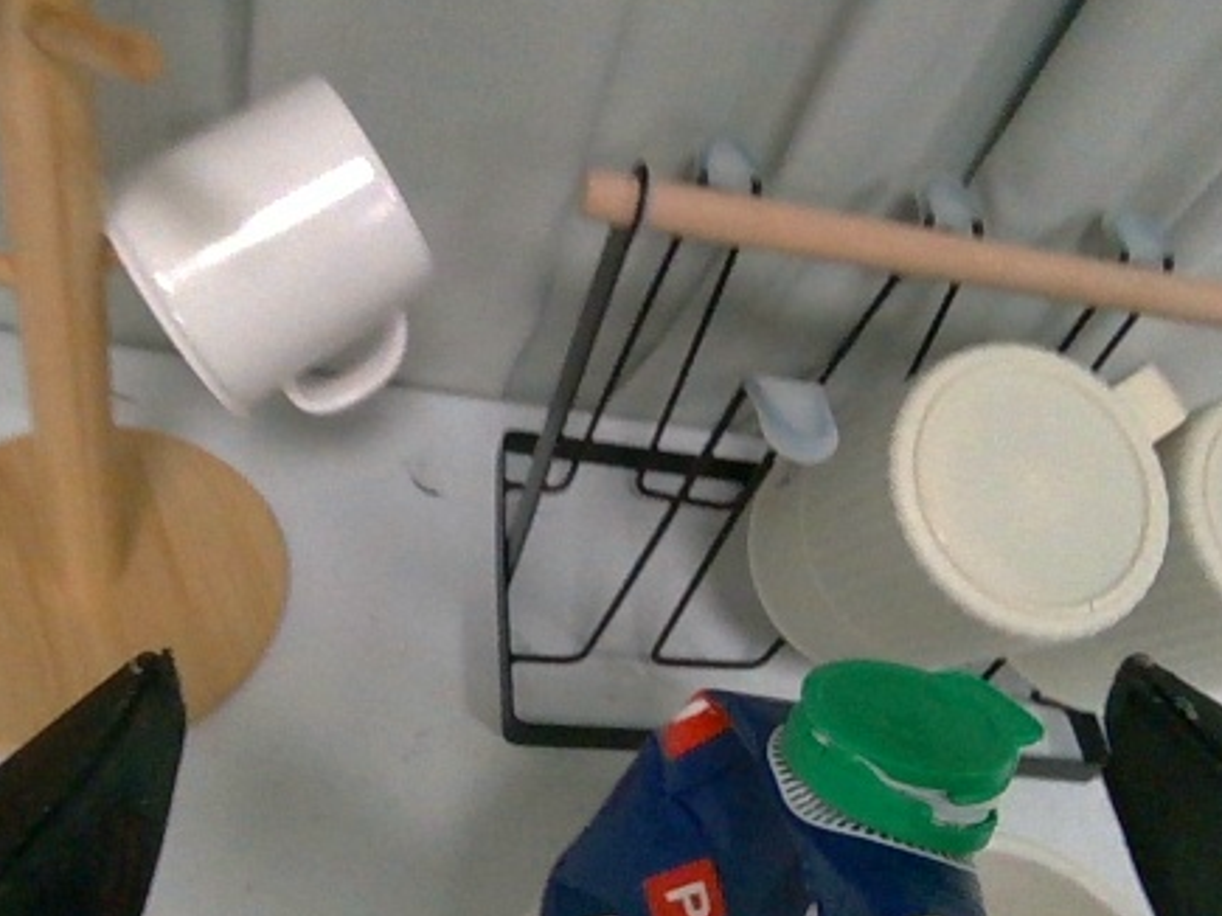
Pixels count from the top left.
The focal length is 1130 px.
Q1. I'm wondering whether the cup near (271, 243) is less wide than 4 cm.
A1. No.

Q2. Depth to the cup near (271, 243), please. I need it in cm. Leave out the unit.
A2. 27.2

